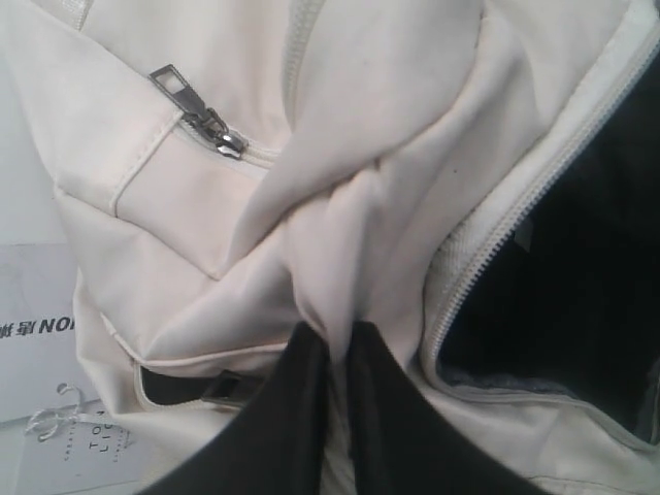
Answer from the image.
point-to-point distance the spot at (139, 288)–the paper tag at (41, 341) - 7.4 centimetres
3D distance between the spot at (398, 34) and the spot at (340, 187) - 3.5 centimetres
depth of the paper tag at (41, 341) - 21.2 centimetres
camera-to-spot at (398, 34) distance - 10.9 centimetres
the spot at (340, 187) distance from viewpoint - 11.3 centimetres
